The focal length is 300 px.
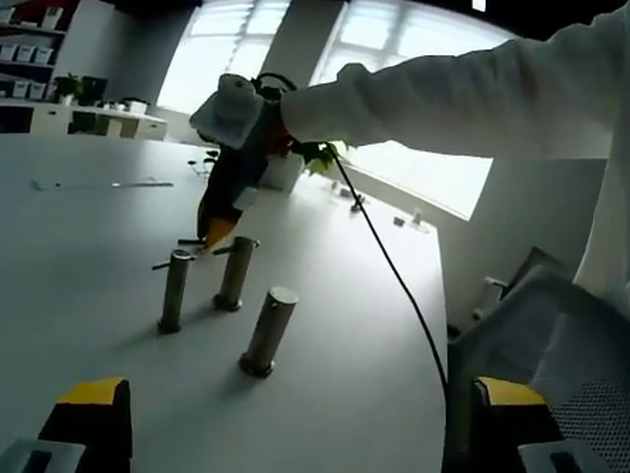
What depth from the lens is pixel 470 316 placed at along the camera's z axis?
7.393ft

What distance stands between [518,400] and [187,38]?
186.24 inches

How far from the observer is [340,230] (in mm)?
717

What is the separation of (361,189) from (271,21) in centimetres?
228.2

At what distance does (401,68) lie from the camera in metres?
0.260

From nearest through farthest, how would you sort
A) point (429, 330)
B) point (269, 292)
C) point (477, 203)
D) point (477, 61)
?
1. point (269, 292)
2. point (477, 61)
3. point (429, 330)
4. point (477, 203)

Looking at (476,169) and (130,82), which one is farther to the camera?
(130,82)

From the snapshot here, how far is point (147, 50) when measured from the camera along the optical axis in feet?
11.752

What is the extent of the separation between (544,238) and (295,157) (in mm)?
2241

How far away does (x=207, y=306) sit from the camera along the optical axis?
24.4cm

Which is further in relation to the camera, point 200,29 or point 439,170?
point 200,29

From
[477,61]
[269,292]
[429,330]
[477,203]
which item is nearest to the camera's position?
[269,292]

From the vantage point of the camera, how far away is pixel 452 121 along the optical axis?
9.95 inches

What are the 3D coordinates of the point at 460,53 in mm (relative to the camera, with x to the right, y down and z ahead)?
(1315, -1636, 2068)

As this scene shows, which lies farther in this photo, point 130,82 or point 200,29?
point 130,82

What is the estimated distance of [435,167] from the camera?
91.58 inches

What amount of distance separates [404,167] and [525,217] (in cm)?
113.1

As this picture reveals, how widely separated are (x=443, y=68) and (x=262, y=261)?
1.017 ft

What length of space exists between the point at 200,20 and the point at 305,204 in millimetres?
4145

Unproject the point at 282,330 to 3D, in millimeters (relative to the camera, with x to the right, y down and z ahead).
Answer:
(-21, 61, 187)

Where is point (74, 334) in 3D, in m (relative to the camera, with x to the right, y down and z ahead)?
(-0.160, 0.064, 0.144)

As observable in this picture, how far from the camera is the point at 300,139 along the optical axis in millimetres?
329

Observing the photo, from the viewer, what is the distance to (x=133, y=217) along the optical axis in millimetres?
349
